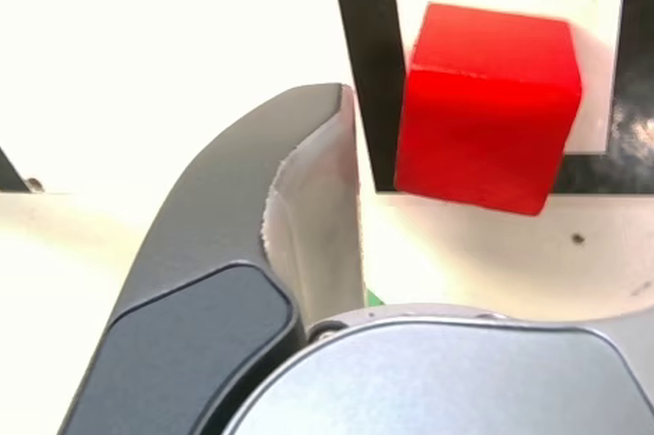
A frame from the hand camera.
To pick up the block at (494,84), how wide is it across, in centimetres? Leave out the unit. 4.0
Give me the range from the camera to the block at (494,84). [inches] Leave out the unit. 5.0
